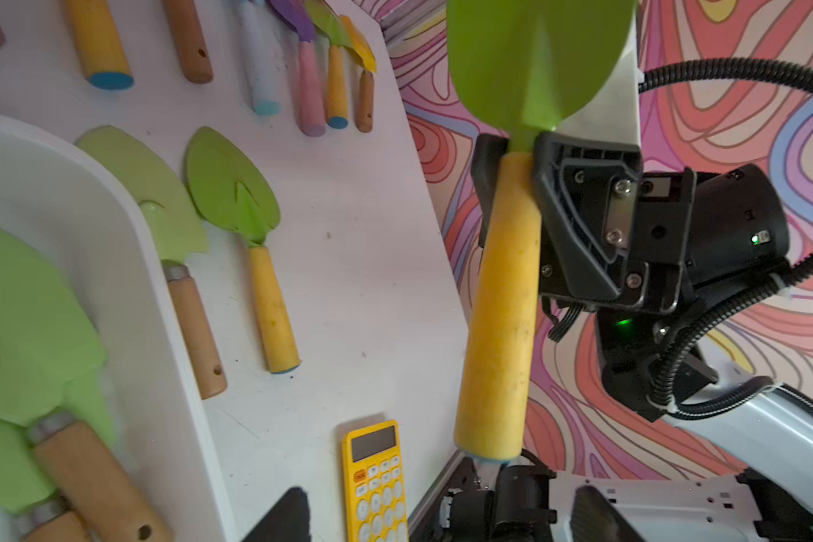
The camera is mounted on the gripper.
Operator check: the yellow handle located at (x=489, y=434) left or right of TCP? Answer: The answer is right.
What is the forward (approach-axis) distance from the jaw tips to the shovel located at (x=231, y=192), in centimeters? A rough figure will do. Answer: Roughly 25 centimeters.
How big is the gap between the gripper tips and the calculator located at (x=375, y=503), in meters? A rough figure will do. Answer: Close to 0.32 meters.
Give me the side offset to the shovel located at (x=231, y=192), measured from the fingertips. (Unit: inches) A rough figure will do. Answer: 7 inches to the left, approximately.
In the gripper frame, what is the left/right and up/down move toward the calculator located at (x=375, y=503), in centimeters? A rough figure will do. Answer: Move the gripper 6 centimeters to the left and 25 centimeters down.
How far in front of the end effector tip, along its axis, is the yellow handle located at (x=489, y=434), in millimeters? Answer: About 32 millimeters, forward only.
